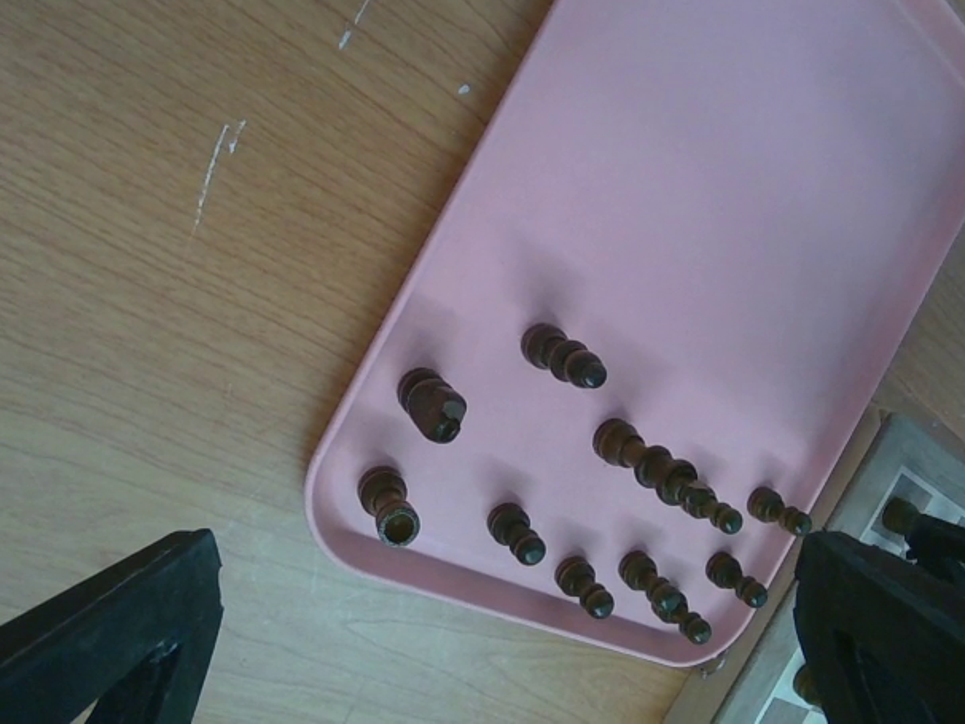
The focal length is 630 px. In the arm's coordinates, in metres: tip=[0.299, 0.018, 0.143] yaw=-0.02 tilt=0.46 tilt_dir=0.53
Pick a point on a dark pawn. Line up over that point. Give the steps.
Dark pawn: at (437, 409)
Where the gripper would land: (368, 387)
Error right in the image ≈ 0.017 m
Error up in the image ≈ -0.004 m
Image right, in the arm's axes = (cos(yaw), sin(yaw)) = (cos(-0.02), sin(-0.02)) = (1.000, -0.020)
Image up, in the arm's axes = (-sin(yaw), cos(yaw)) = (0.020, 1.000)
Move = error right × image right + error up × image up = 0.017 × (1.000, -0.020) + (-0.004) × (0.020, 1.000) = (0.017, -0.004) m
Goal = tip + move = (0.299, 0.018) + (0.017, -0.004) = (0.316, 0.014) m
Length of the move = √(0.017² + (-0.004)²) = 0.017 m
Lined up already (within 0.02 m)? 0.017 < 0.02, so yes
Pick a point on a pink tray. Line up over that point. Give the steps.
Pink tray: at (723, 179)
Where the gripper would land: (368, 387)
Error right in the image ≈ 0.146 m
Error up in the image ≈ 0.069 m
Image right, in the arm's axes = (cos(yaw), sin(yaw)) = (cos(-0.02), sin(-0.02)) = (1.000, -0.020)
Image up, in the arm's axes = (-sin(yaw), cos(yaw)) = (0.020, 1.000)
Move = error right × image right + error up × image up = 0.146 × (1.000, -0.020) + 0.069 × (0.020, 1.000) = (0.147, 0.066) m
Goal = tip + move = (0.299, 0.018) + (0.147, 0.066) = (0.446, 0.084) m
Length of the move = √(0.147² + 0.066²) = 0.161 m
Lined up already (within 0.02 m)? 0.161 ≥ 0.02, so no
